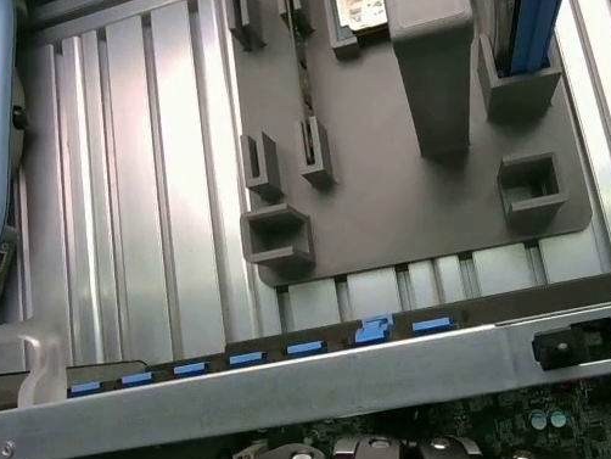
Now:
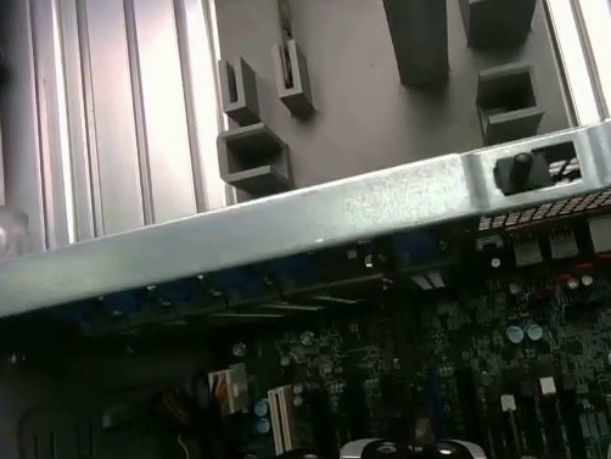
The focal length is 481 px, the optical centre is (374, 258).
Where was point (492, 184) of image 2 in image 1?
[530, 356]
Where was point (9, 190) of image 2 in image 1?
[33, 248]
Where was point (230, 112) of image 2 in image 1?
[252, 187]
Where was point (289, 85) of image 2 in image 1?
[310, 162]
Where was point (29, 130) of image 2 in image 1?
[53, 194]
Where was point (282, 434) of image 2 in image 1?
out of view
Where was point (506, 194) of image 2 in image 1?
[545, 369]
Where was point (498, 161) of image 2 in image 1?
[537, 335]
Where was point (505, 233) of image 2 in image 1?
hidden
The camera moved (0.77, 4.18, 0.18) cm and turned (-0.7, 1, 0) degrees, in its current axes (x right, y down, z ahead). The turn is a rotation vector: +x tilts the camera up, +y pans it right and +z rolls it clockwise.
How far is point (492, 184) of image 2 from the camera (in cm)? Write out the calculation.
Same point in image 1: (530, 356)
Lens distortion: small
With the camera's turn undone = (530, 356) rotated by (0.7, -1, 0) degrees = (520, 349)
Parallax in y = 349 − 184 = 165 px
Pixels from centre = 349 − 258 = 91 px
Depth = (focal length × move down − pixels from centre × move ahead) / parallax = (481 × 4.18 − 91 × 0.18) / 165 = (2010.58 − 16.38) / 165 = 1994.2 / 165 = 12.1 cm
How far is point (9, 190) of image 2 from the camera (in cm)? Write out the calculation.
Same point in image 1: (33, 248)
Lens distortion: too large to triangulate
Estimated depth ≈ 34.6 cm
